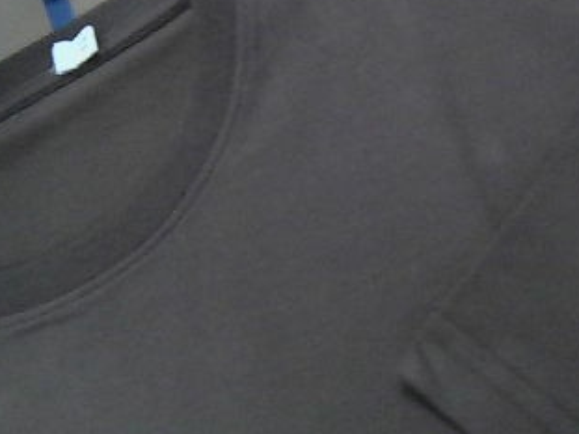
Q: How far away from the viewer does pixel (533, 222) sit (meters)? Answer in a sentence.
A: From where the picture was taken, pixel (533, 222) is about 0.257 meters away.
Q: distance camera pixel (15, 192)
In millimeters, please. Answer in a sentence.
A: The depth of pixel (15, 192) is 330 millimeters.
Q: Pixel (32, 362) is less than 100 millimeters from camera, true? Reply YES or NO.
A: NO
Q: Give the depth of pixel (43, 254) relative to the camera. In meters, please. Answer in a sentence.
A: Seen from the camera, pixel (43, 254) lies at a depth of 0.320 meters.
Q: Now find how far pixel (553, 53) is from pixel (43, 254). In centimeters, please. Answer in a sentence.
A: Pixel (43, 254) and pixel (553, 53) sit about 19.2 centimeters from each other.
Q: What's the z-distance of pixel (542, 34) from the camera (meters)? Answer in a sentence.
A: From where the picture was taken, pixel (542, 34) is about 0.267 meters away.
